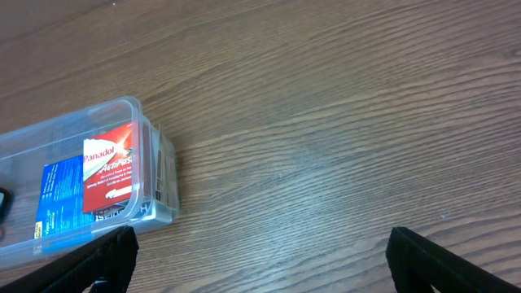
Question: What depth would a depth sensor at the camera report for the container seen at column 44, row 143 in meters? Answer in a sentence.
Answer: Its depth is about 0.314 meters.

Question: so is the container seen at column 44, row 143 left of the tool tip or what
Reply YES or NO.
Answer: YES.

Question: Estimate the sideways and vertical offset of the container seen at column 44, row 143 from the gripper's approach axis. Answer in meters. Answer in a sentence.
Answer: It's 0.258 meters to the left and 0.057 meters down in the gripper's frame.

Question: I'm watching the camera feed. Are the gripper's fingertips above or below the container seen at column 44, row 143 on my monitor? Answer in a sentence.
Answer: The gripper's fingertips appear below the container seen at column 44, row 143 in the picture.

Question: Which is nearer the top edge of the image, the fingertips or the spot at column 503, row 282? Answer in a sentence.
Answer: The fingertips are nearer the top of the image than the spot at column 503, row 282.

